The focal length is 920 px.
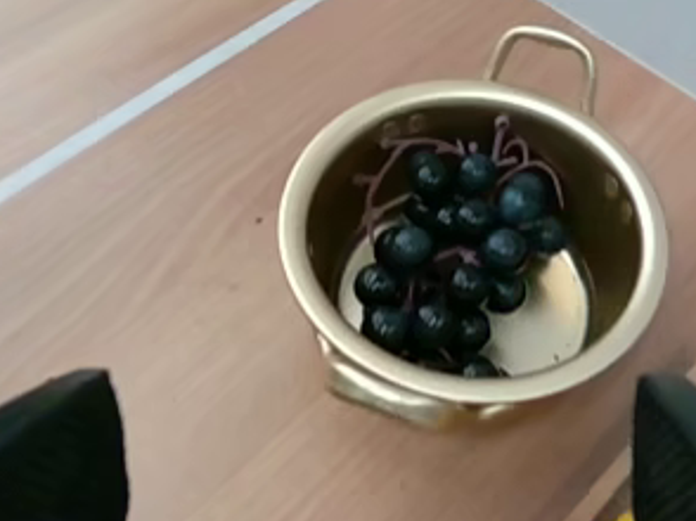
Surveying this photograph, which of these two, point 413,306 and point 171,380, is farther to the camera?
point 171,380

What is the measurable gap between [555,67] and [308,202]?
8.35 inches

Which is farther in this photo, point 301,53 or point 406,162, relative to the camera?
point 301,53

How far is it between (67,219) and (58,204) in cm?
1.1

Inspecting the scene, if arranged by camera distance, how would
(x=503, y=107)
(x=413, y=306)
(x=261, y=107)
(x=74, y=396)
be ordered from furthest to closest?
(x=261, y=107), (x=503, y=107), (x=413, y=306), (x=74, y=396)

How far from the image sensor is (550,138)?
0.43 meters

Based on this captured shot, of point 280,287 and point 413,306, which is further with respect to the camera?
point 280,287

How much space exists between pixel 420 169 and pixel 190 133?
14.6 centimetres

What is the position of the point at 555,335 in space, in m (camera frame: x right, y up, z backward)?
(0.096, -0.035, -0.424)

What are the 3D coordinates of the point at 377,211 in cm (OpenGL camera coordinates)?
(1.5, 2.4, -44.4)

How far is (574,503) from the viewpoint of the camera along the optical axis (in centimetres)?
39.4

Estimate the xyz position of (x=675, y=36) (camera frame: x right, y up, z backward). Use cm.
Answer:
(18.9, 12.9, -50.2)

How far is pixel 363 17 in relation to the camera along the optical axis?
55.7cm

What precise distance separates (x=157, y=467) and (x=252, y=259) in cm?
10.8

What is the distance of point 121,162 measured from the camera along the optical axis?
50.0 centimetres

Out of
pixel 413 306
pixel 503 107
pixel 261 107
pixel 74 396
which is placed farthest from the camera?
pixel 261 107

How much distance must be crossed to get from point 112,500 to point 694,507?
2.78 inches

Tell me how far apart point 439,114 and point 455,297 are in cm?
9.5

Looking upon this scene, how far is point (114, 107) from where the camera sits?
521 mm

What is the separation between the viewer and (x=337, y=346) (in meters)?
0.35

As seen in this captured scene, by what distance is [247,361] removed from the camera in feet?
1.43

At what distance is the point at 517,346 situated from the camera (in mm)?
420

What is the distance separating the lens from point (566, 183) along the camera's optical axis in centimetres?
43.7
